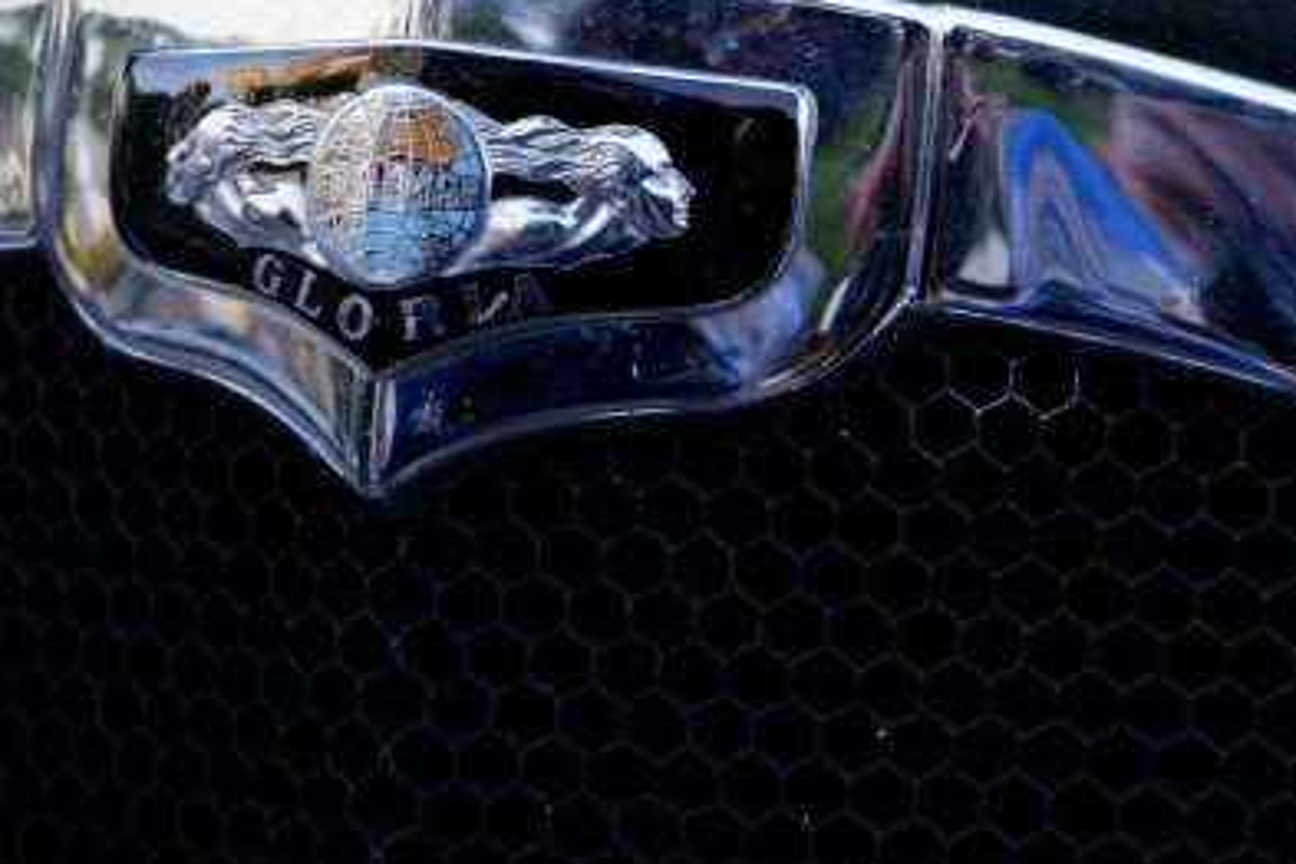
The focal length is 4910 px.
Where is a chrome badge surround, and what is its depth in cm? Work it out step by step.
Position in the image: (516, 262)
Edge pixels: (47, 183), (918, 202)
Size in the image = √((918 - 47)² + (202 - 183)²) = 871 px
Physical size ≈ 14.8 cm
Distance from the camera = focal length × physical size / size in the image = 4910 × 14.8 / 871 = 83.4 cm
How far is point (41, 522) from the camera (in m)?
0.918
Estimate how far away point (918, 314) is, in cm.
82.3
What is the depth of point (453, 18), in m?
0.843
